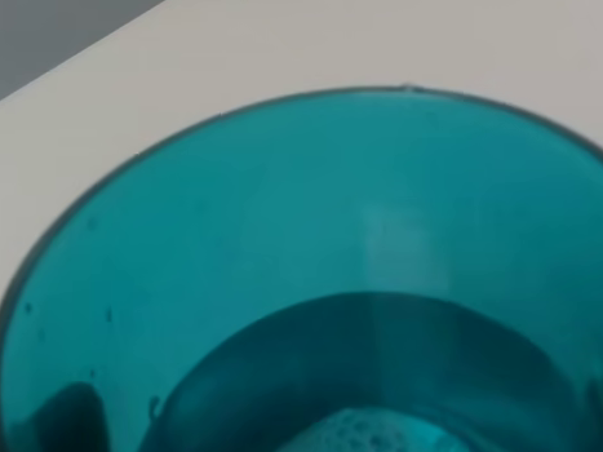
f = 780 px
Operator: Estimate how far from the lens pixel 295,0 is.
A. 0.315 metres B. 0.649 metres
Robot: A. 0.315 metres
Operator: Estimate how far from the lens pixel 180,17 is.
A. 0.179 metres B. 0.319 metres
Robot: B. 0.319 metres
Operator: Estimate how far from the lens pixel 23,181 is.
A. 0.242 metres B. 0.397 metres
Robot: A. 0.242 metres
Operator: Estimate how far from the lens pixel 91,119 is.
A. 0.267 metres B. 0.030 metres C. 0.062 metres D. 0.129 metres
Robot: A. 0.267 metres
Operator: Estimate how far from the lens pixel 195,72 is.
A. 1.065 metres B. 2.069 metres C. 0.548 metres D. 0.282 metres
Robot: D. 0.282 metres
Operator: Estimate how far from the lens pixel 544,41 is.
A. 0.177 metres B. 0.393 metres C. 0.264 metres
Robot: C. 0.264 metres
